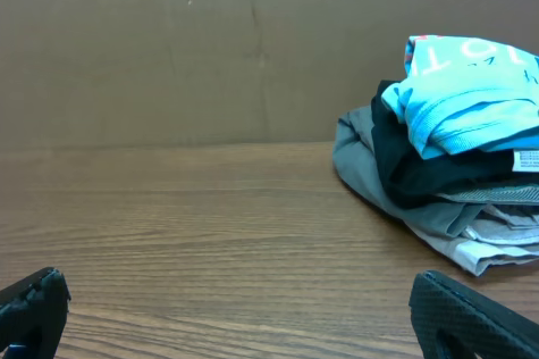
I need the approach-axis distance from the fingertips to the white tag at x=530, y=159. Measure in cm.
20.0 cm
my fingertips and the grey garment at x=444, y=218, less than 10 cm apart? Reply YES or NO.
NO
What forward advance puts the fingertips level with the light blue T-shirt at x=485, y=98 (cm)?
24.2 cm
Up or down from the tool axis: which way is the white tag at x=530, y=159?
down
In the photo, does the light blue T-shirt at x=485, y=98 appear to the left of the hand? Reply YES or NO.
NO
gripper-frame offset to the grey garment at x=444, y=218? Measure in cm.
18.2 cm to the right, then 11.6 cm down, then 20.3 cm forward
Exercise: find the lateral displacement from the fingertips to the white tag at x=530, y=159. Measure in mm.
238 mm to the right
